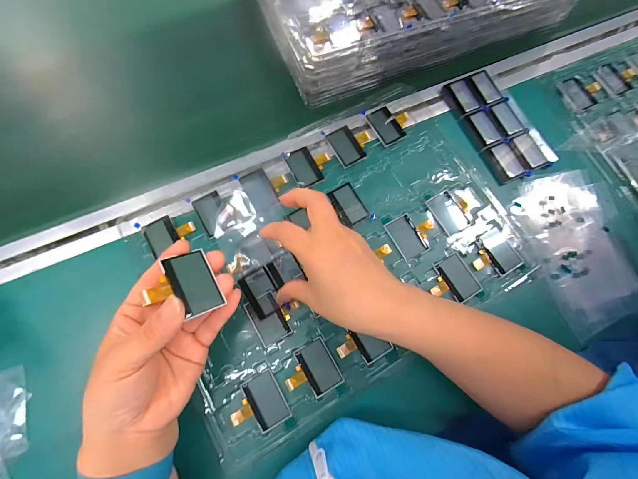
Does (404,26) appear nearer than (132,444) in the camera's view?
No

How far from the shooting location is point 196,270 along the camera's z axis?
0.22 m

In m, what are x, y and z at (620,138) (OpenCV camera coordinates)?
(0.355, -0.119, 0.356)

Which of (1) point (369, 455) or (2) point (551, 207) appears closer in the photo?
(1) point (369, 455)

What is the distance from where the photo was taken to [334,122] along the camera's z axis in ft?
1.17

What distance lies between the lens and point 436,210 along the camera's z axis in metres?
0.33

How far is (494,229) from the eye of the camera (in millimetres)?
333

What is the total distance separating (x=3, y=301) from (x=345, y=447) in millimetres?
348

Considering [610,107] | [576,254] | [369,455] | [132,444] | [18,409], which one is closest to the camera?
[132,444]

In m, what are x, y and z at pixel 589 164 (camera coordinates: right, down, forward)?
(0.312, -0.087, 0.349)

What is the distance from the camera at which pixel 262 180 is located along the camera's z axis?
335 millimetres

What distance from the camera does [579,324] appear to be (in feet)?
1.02

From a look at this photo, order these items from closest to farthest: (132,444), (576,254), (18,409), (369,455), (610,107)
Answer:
1. (132,444)
2. (369,455)
3. (18,409)
4. (576,254)
5. (610,107)

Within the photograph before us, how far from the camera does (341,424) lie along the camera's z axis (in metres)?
0.25

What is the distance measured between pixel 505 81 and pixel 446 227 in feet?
0.72

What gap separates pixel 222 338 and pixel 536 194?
376mm

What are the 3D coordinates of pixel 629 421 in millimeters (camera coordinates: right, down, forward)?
(203, 119, 198)

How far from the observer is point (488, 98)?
1.220 ft

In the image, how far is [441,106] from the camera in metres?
0.37

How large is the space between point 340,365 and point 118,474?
180 millimetres

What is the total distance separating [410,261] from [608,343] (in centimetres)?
36.1

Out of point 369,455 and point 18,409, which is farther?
point 18,409

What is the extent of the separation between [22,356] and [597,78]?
71.3cm
